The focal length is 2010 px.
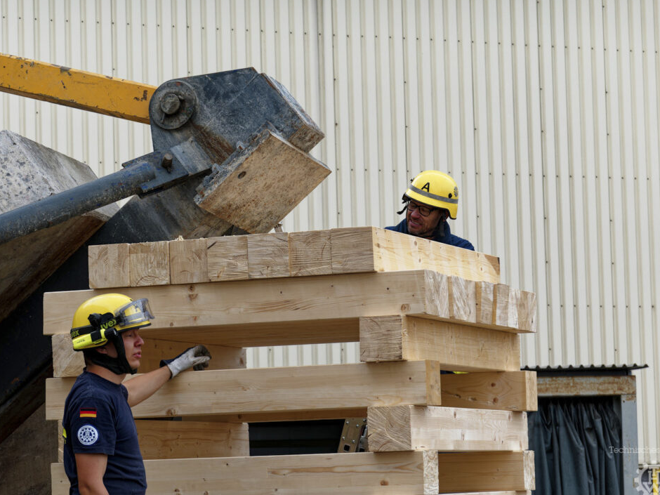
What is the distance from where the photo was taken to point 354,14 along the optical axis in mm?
23414

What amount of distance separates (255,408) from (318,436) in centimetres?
1176

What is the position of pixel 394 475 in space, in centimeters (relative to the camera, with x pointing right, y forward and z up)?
(26, 811, -92)

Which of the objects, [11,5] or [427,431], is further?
[11,5]

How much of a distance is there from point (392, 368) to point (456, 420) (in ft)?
2.38

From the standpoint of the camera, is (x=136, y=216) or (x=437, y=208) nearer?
(x=136, y=216)

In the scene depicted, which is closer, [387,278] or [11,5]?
[387,278]

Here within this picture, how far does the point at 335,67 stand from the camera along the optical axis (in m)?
23.2

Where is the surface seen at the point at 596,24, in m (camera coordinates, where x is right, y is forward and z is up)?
(3.32, 25.10, 2.77)

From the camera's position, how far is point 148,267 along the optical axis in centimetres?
884

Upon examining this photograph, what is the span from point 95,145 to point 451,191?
33.2 feet

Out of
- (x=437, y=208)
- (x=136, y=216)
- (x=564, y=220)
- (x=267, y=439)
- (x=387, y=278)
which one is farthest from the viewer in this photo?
(x=564, y=220)

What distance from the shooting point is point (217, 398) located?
861 centimetres

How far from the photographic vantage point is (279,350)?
73.0ft

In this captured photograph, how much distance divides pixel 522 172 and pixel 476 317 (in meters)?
14.9

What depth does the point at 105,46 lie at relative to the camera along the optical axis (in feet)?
72.1

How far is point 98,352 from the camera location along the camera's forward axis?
25.8 ft

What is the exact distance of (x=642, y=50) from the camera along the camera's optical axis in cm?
2533

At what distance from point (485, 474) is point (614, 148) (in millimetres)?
15001

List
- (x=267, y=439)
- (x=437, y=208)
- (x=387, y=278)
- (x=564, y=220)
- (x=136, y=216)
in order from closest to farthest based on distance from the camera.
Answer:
(x=387, y=278)
(x=136, y=216)
(x=437, y=208)
(x=267, y=439)
(x=564, y=220)

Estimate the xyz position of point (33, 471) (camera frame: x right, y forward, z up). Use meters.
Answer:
(-1.83, 12.40, -1.38)

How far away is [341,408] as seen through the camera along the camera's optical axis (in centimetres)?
838

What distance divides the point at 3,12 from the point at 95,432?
47.6 ft
